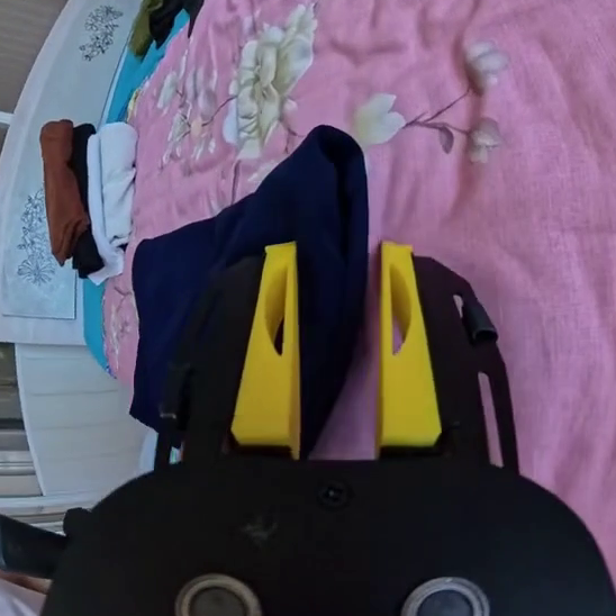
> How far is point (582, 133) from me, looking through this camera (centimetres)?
roughly 8.2 centimetres
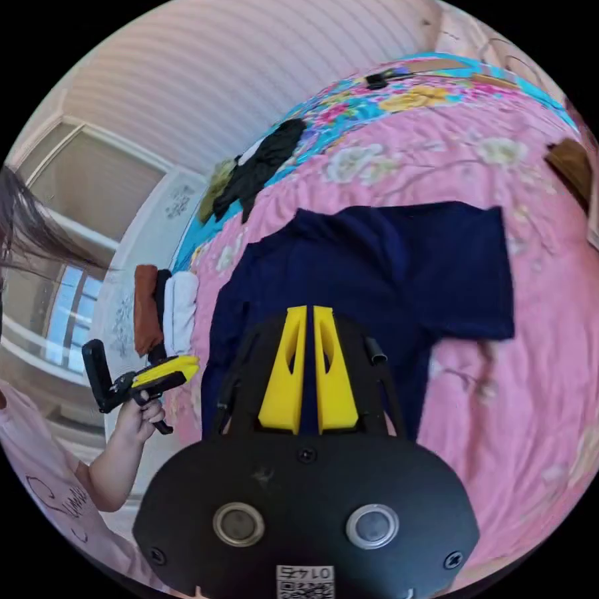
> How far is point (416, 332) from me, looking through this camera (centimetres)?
roughly 14.8 centimetres
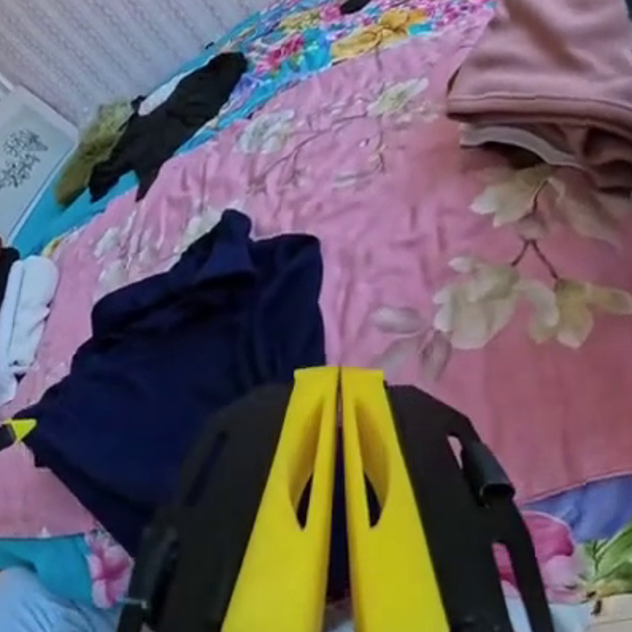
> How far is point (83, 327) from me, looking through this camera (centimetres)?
roughly 73.6 centimetres
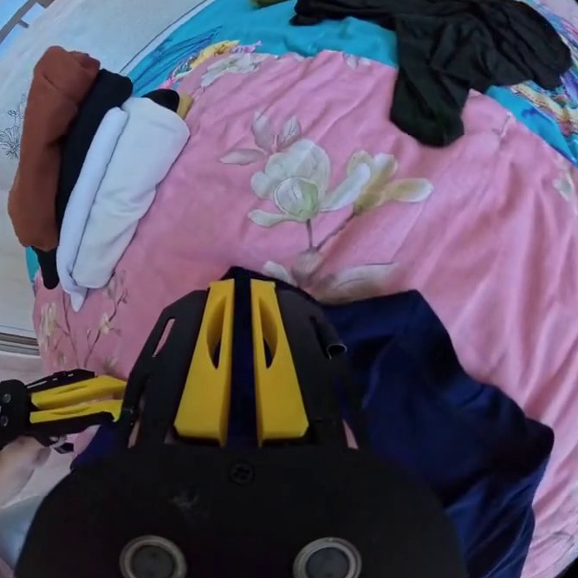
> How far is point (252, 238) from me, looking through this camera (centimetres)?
roughly 21.7 centimetres
